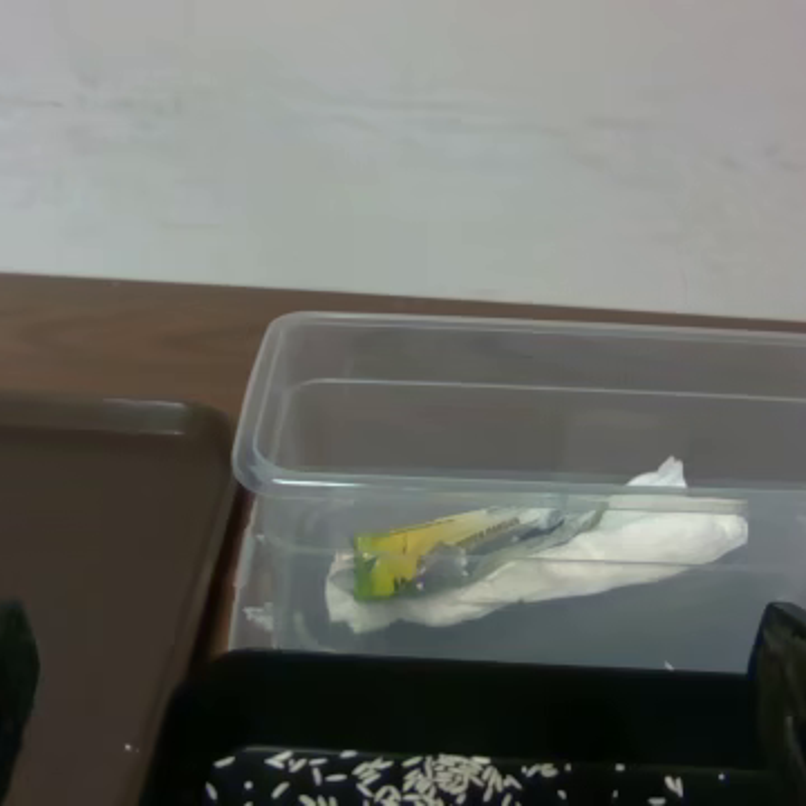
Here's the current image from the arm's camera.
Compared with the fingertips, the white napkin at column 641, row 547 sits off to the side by 9cm to the right.
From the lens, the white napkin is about 25cm away.
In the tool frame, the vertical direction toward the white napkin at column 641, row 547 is down.
